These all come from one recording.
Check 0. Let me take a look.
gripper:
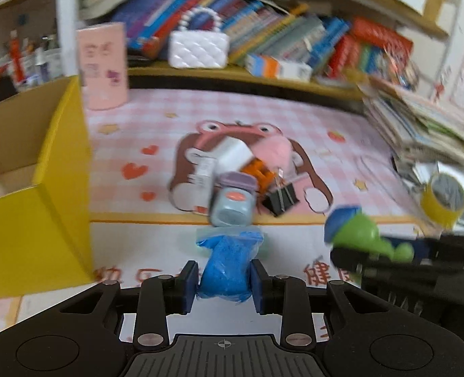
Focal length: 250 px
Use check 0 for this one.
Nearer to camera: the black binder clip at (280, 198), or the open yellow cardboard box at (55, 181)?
The open yellow cardboard box

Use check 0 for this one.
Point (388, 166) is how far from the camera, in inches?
16.0 inches

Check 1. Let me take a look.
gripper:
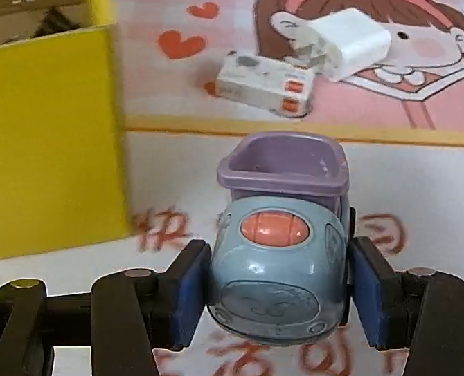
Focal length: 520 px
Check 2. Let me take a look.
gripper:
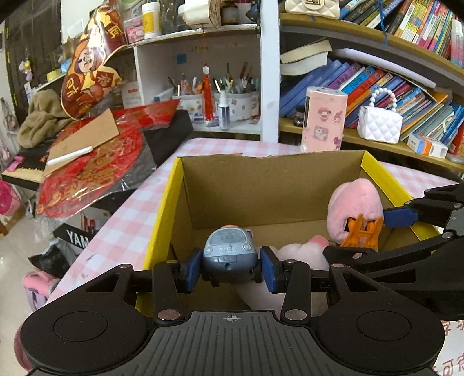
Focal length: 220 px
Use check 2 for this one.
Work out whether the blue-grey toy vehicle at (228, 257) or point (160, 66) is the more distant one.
Point (160, 66)

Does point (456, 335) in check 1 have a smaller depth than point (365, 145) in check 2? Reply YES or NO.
YES

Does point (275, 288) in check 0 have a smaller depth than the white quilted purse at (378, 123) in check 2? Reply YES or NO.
YES

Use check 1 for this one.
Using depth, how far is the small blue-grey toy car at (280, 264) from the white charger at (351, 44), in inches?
9.1 inches

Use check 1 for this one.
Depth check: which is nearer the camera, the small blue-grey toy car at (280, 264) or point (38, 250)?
The small blue-grey toy car at (280, 264)

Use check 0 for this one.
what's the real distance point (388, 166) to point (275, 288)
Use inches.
16.4 inches

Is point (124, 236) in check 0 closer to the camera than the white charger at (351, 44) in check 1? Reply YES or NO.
YES

